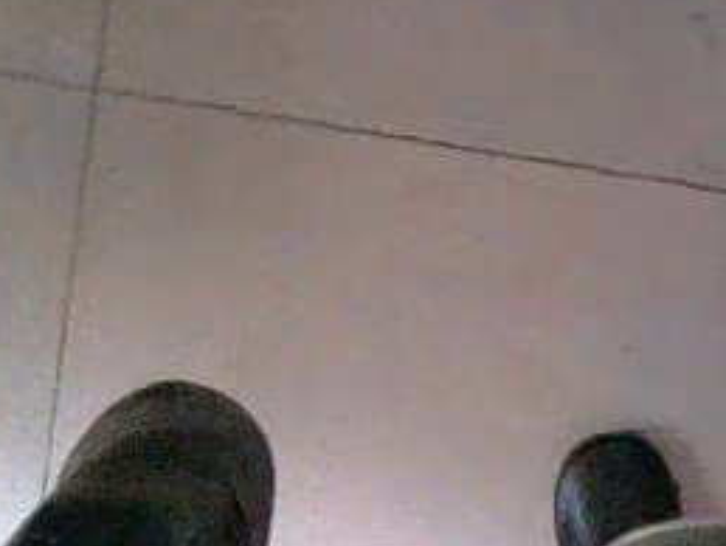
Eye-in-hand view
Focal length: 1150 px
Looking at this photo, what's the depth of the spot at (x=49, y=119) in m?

0.651 m.

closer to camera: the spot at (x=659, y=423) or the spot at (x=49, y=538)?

The spot at (x=49, y=538).

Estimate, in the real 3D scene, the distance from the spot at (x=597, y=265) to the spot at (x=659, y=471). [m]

0.114 m.

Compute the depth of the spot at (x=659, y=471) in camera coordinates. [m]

0.584 m.

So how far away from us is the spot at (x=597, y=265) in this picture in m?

0.604 m.

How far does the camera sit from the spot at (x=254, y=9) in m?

0.630 m.

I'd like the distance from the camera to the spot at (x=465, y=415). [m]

0.615 m.

